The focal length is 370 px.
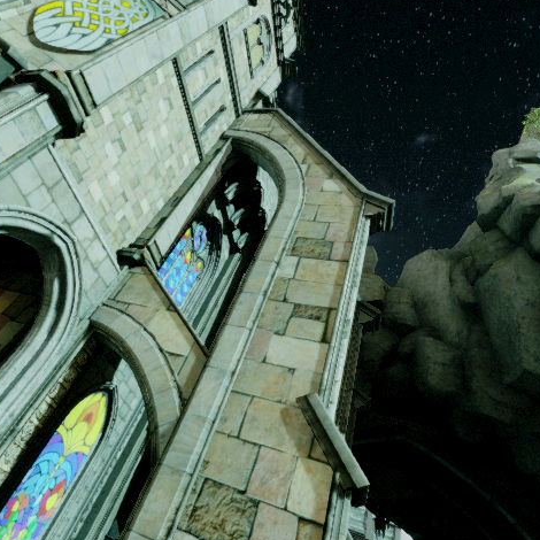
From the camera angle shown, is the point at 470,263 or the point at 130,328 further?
the point at 470,263

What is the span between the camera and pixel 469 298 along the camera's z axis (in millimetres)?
17945

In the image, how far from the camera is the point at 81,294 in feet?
24.0

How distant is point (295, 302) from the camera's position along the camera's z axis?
732 cm

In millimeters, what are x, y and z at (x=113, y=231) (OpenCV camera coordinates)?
(-3840, -948, 8653)

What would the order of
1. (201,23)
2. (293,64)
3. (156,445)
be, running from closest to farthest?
(156,445)
(201,23)
(293,64)

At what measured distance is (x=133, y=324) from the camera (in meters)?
7.42

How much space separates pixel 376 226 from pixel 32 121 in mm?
7636

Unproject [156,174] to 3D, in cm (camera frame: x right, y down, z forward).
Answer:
(-320, -271, 1002)

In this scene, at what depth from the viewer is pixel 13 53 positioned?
18.2ft

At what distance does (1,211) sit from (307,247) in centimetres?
591

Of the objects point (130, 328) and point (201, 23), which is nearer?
point (130, 328)

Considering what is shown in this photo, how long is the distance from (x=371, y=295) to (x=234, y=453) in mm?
15109

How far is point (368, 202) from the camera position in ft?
30.7

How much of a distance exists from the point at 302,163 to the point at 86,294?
7127 mm

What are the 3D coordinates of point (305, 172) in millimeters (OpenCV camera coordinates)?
(985, -2850, 10762)

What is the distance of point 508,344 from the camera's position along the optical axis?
49.5 ft

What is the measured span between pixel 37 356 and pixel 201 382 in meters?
3.29

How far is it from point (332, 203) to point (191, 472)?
268 inches

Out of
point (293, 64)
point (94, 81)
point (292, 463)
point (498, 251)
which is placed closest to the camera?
point (292, 463)

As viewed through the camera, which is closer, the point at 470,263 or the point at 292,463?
the point at 292,463

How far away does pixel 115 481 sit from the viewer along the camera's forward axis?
9.36 metres

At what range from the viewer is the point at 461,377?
1603cm
